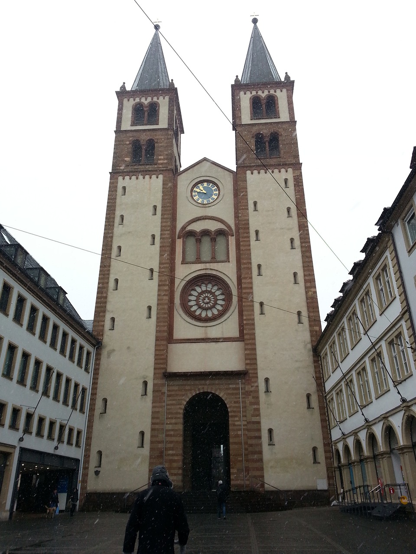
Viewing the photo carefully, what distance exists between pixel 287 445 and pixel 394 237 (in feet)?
55.3

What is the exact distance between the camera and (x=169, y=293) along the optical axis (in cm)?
3572

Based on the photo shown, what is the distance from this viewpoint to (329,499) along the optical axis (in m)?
29.4

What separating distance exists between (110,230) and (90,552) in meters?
28.7

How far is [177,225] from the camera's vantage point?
128 ft

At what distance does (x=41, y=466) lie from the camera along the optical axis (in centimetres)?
2684

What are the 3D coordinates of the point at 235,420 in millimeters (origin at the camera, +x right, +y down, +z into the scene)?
(1694, 8983, 31375)

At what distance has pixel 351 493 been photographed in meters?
25.3

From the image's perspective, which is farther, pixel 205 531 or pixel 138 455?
pixel 138 455

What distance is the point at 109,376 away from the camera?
33.6 m

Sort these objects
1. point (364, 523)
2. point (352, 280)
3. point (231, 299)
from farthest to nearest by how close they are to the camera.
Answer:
point (231, 299)
point (352, 280)
point (364, 523)

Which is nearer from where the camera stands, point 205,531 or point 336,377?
point 205,531

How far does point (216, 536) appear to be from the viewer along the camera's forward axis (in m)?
15.6

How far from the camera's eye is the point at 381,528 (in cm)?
1528

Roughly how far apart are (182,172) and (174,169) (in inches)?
66.2

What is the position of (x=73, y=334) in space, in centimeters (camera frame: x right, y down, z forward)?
(-839, 357, 3120)

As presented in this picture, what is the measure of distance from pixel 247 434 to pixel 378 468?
1053 cm

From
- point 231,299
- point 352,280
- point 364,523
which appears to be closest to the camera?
point 364,523

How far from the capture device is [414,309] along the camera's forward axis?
17.2 meters

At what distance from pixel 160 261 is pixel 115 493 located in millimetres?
15737

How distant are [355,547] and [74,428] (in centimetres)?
2230

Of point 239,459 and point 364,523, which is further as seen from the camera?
point 239,459

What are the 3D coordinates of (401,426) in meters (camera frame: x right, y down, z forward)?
(7.07, 5.47, 18.38)
